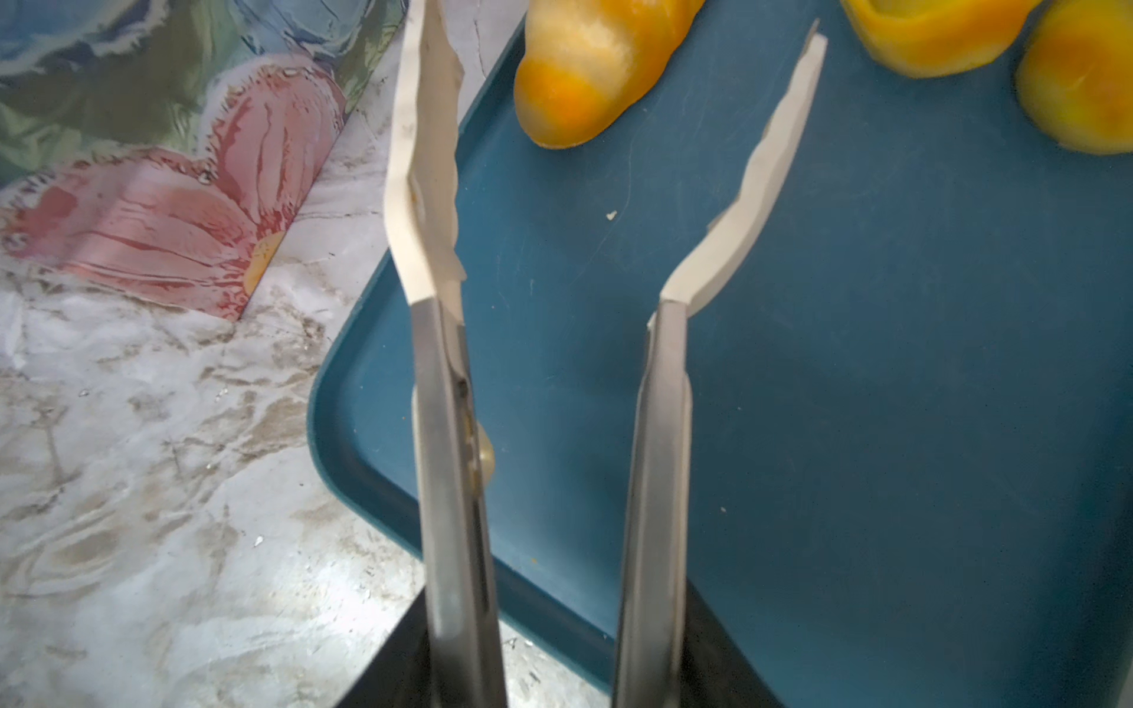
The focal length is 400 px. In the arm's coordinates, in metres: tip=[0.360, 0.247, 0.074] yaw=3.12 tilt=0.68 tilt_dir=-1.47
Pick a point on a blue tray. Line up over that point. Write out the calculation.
Blue tray: at (910, 347)
Spot straight below the gripper: (567, 529)
Offset right in the picture ~ 0.125 m
Offset up in the picture ~ 0.059 m
Picture right, in the arm's axes = (cos(yaw), sin(yaw)) = (cos(3.12), sin(3.12)) = (-1.000, 0.022)
Picture up, in the arm's axes = (-sin(yaw), cos(yaw)) = (-0.022, -1.000)
Move = offset right * picture right + offset up * picture up = 0.125 * (-1.000, 0.022) + 0.059 * (-0.022, -1.000) = (-0.126, -0.056) m
Target = tip + move = (0.360, 0.247) + (-0.126, -0.056) = (0.234, 0.191) m
Distance to move = sqrt((-0.126)**2 + (-0.056)**2) = 0.138 m
Already lined up (within 0.02 m)? 0.138 >= 0.02, so no
